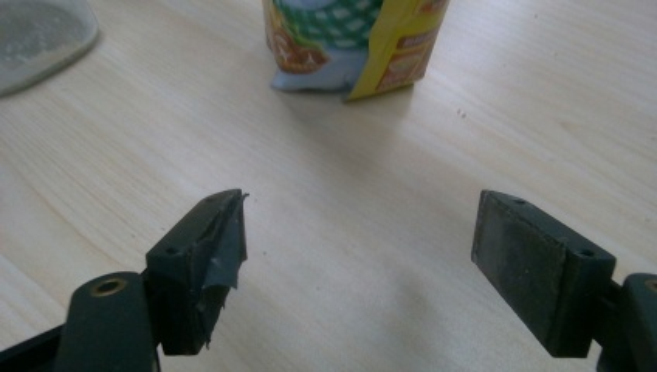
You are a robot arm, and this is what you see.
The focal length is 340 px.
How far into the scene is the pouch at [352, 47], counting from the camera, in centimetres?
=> 13.1
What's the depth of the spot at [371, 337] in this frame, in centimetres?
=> 11.7
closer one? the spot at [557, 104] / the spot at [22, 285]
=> spot at [22, 285]
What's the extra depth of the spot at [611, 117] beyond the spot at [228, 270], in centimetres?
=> 10.3
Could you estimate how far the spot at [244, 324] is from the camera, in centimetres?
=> 11.5
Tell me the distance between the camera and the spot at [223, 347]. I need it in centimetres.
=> 11.1
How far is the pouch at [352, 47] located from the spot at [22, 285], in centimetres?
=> 14.6
